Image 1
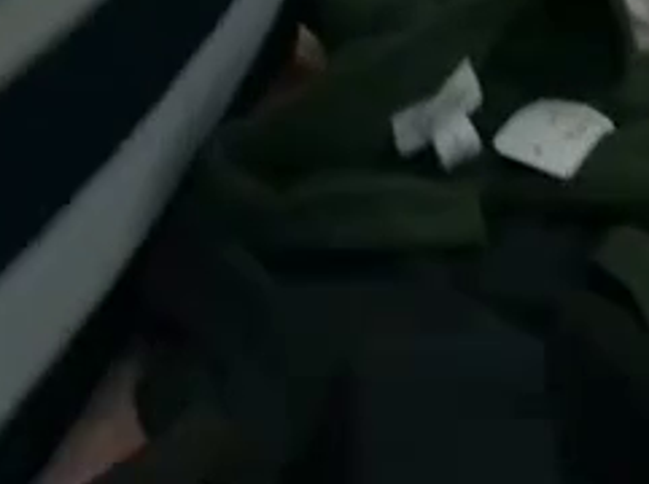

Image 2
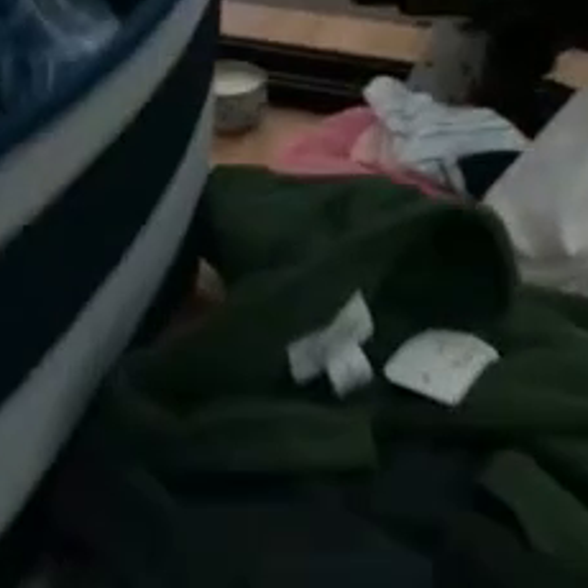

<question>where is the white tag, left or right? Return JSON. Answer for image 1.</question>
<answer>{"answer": "right"}</answer>
